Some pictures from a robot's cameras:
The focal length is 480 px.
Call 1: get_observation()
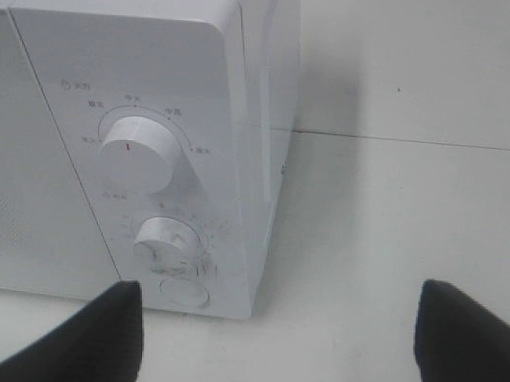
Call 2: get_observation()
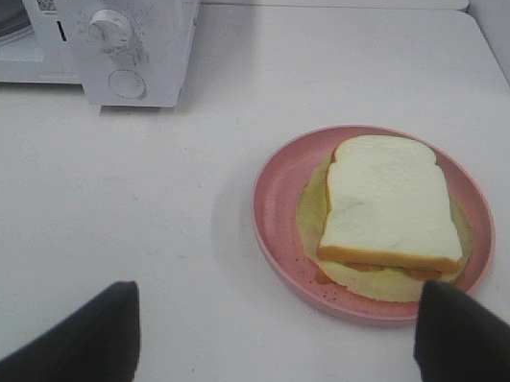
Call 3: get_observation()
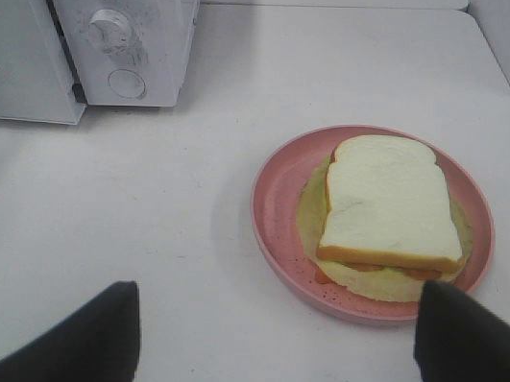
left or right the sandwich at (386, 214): right
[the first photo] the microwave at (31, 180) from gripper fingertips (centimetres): 22
